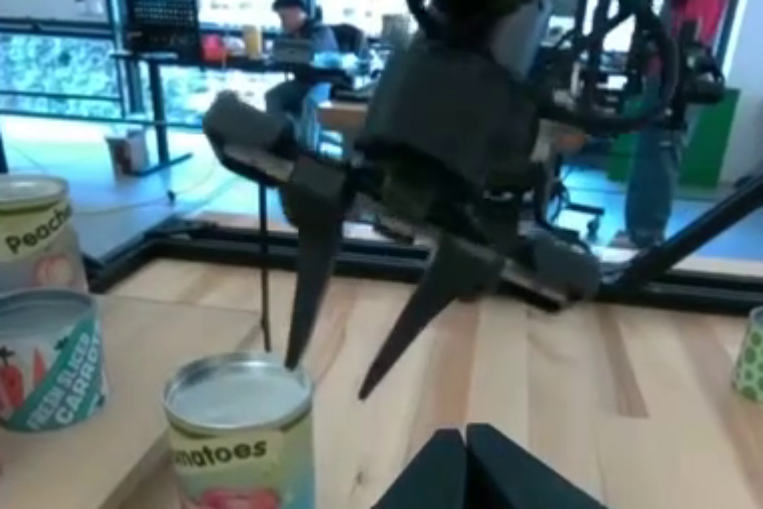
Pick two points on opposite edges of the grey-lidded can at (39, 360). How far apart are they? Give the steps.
Real span ≈ 8.2 cm
Edges: (25, 291), (53, 429)
Apparent span = √((53 − 25)² + (429 − 291)²) = 141 px
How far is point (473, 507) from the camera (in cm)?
8.9
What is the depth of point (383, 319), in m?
0.60
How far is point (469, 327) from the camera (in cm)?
59.5
